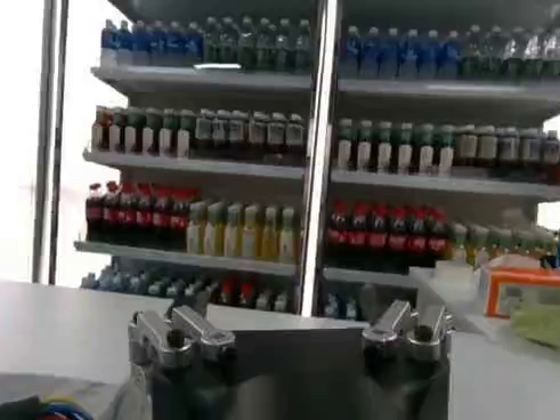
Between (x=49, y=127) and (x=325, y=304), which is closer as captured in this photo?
(x=325, y=304)

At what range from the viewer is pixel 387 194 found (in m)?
1.659

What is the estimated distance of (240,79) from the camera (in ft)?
4.737

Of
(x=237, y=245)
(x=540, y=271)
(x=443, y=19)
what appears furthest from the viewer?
(x=443, y=19)

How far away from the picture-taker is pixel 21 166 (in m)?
2.255

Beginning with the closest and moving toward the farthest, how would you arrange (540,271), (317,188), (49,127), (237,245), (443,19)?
1. (540,271)
2. (317,188)
3. (237,245)
4. (443,19)
5. (49,127)

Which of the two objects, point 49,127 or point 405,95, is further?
point 49,127

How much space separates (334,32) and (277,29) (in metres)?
0.298

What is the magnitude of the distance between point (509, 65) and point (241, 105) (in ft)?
3.466

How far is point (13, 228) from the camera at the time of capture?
227.7 centimetres

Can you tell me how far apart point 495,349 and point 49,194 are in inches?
92.94

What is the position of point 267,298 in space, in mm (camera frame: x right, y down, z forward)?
(-50, 348, 1483)

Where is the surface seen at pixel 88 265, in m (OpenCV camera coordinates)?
(-1.125, 0.325, 2.193)

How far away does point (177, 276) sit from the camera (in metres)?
1.665

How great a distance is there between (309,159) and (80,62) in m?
1.687

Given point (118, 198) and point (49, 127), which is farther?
point (49, 127)

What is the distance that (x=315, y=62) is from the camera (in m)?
1.281

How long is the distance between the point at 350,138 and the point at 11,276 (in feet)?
7.234

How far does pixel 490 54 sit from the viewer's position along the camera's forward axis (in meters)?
1.381

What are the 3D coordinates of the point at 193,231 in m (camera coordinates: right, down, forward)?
(-0.334, 0.082, 1.452)

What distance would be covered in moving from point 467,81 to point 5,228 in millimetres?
2606

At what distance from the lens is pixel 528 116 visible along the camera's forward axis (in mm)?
1526

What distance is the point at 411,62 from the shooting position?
140.5cm
